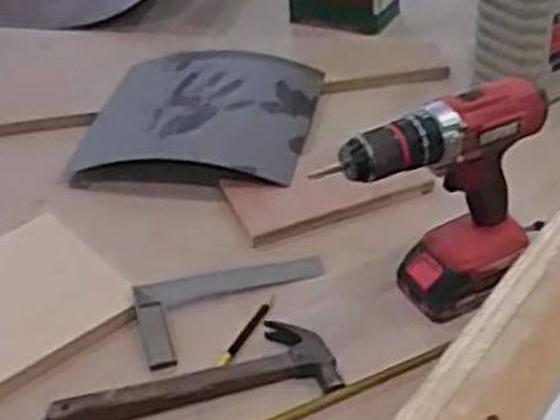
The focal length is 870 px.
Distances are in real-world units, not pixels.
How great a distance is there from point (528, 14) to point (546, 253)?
617 mm

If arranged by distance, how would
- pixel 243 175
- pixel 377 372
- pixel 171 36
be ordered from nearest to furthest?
pixel 377 372 < pixel 243 175 < pixel 171 36

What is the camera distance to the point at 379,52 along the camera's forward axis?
1274mm

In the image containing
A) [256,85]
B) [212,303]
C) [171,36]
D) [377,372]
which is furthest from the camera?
[171,36]

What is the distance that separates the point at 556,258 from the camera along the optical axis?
54.8cm

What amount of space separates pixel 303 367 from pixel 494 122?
0.898ft

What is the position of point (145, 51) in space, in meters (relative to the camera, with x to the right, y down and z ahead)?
(-0.233, -0.273, 1.507)

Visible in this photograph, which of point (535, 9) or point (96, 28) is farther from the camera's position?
point (96, 28)

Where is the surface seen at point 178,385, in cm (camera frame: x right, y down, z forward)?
(-9.3, 16.2, 79.8)

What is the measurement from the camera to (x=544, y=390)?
18.57 inches

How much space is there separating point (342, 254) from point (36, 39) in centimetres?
83.8

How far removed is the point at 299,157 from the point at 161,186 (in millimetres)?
176

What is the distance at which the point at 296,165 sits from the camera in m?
1.048

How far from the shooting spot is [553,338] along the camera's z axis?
500 mm

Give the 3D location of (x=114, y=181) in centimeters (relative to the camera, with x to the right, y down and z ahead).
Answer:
(-21.0, -3.6, 109.9)

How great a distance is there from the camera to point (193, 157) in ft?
3.471

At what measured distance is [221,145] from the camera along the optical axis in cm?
106.5

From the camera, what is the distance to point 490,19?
111.0cm

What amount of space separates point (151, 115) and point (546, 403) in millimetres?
804

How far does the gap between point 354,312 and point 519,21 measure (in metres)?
0.458

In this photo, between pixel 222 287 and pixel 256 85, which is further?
pixel 256 85

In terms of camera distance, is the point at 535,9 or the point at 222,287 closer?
the point at 222,287

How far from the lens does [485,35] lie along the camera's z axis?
44.53 inches
